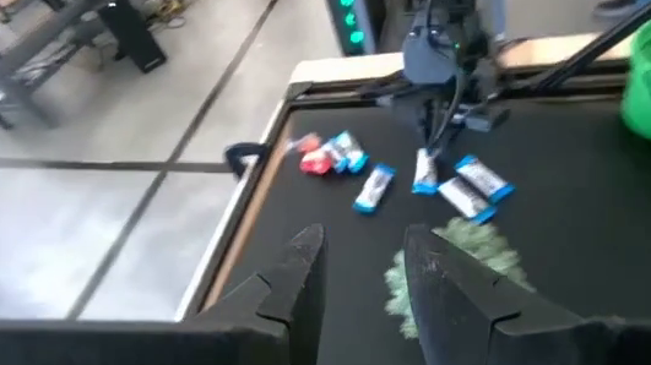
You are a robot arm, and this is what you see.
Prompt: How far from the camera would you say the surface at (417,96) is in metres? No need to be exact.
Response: approximately 0.5 meters

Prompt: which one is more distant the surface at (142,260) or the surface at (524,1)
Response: the surface at (524,1)

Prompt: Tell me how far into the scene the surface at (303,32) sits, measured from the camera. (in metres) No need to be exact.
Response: approximately 3.0 meters

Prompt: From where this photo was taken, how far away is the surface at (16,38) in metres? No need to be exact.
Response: approximately 3.1 meters

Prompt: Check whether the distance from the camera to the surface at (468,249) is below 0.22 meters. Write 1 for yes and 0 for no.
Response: 0

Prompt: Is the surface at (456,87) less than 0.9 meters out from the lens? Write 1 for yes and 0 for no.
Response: 1

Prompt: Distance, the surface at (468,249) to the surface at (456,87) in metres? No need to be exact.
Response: approximately 0.2 meters

